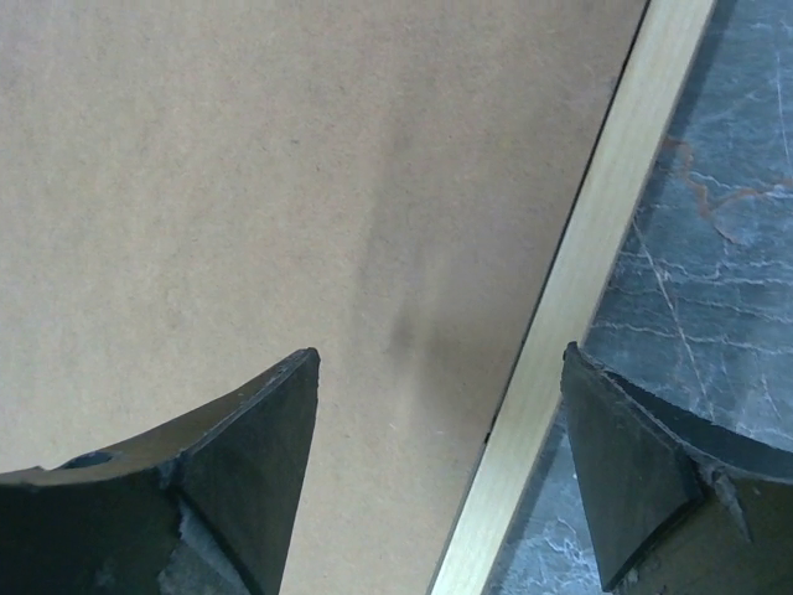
Query: How far left or right of the fingertips is the brown board at (259, 179)?
Result: 2.6 inches to the left.
Query: Left or right: which way must the jaws travel to line up with the wooden strip at (672, 27)?
Result: Right.
Query: Tell me whether the jaws would still fall short of the wooden strip at (672, 27) once pushed 6 inches along their axis.
Result: No.
Query: How far does the hand need to go straight ahead to be even with the brown board at (259, 179)?
Result: 3.1 inches.
